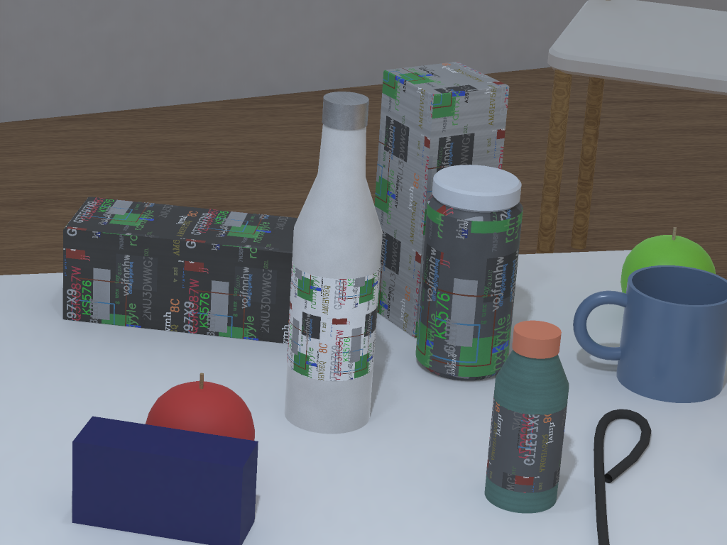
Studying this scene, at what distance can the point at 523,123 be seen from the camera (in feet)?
13.864

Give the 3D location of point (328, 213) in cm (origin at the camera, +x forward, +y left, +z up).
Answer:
(129.5, 2.3, 3.9)

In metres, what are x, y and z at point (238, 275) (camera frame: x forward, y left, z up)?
(1.465, 0.094, -0.002)

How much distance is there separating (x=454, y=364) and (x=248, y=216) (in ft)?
0.685

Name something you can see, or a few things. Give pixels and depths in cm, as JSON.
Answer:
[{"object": "mug", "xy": [666, 333], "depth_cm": 140.9}, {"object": "jar", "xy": [469, 272], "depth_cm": 140.1}]

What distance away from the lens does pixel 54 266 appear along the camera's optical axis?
3314 millimetres

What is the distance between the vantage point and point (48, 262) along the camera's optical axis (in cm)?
333.0

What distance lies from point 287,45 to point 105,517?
3137 mm

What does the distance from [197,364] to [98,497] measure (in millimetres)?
250

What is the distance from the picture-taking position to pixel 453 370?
4.695 feet

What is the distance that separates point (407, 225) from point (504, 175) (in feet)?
0.336

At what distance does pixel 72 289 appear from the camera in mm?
1487

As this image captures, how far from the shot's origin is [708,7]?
4.821 meters

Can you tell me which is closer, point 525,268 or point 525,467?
point 525,467

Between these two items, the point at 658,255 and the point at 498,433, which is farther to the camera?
the point at 658,255

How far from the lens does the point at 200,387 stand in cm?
124.9

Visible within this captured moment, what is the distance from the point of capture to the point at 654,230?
365.7cm

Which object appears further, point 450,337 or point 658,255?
point 658,255
